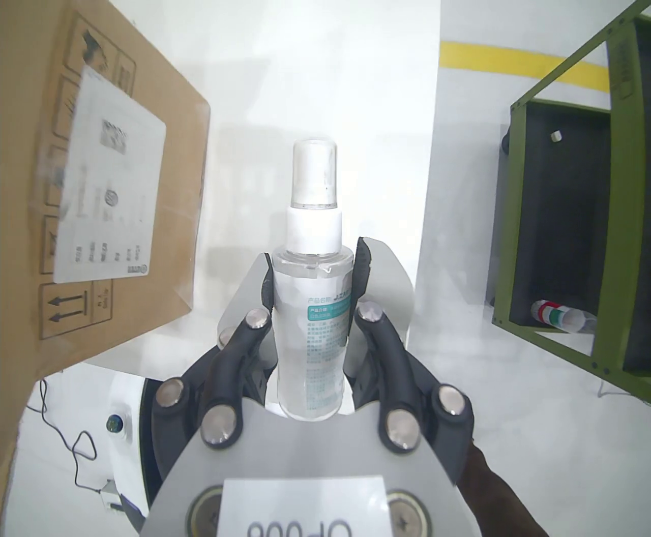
larger camera distance point (180, 426) or the green-framed cart at (560, 204) ... The green-framed cart at (560, 204)
the tube at (560, 315) distance from lens ... 601 millimeters
point (366, 243) depth from viewpoint ... 115 millimeters
farther target (point (356, 184), point (306, 379)) ... Point (356, 184)
